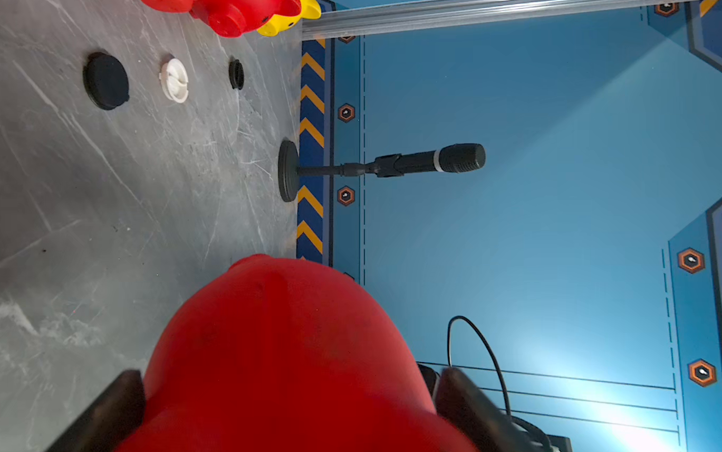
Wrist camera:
- depth of the point at (x=243, y=432)
- 0.075 m.
- depth of the point at (x=393, y=241)
- 0.870 m.
- depth of the point at (x=115, y=279)
- 0.229 m.
- depth of the point at (x=225, y=208)
- 0.410 m.
- depth of the point at (x=0, y=429)
- 0.156 m.
- depth of the point at (x=528, y=304)
- 0.854 m.
- Is the point at (x=147, y=373) out past 0.2 m from the camera? Return a boolean.
- False
